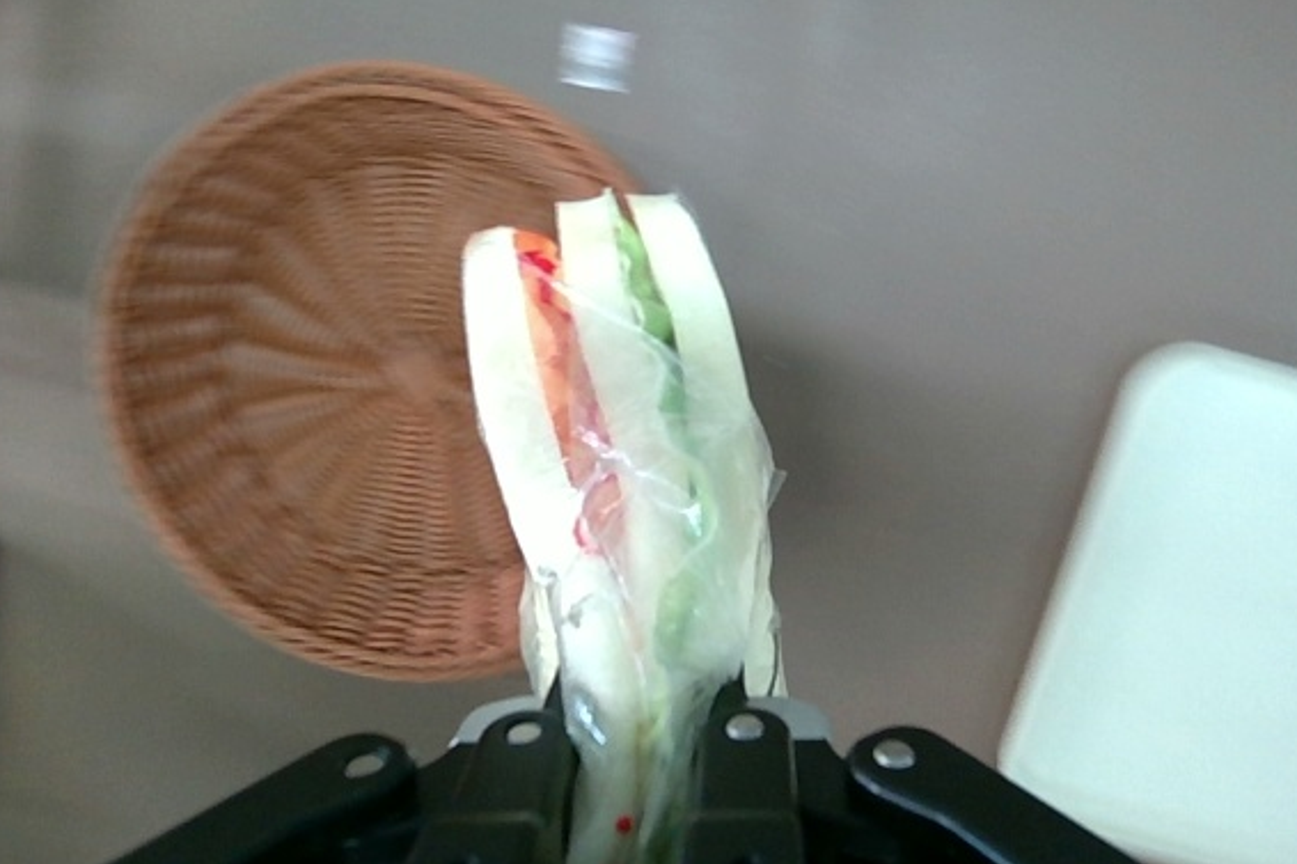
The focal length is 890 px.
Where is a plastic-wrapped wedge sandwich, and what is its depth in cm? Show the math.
Position in the image: (629, 452)
Opposite edges: (520, 549), (768, 502)
Span in the image = √((768 - 520)² + (549 - 502)²) = 252 px
Physical span ≈ 4.2 cm
Depth = focal length × physical span / span in the image = 890 × 4.2 / 252 = 14.8 cm
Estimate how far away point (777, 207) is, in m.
0.449
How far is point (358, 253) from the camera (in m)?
0.455
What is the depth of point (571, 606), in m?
0.134
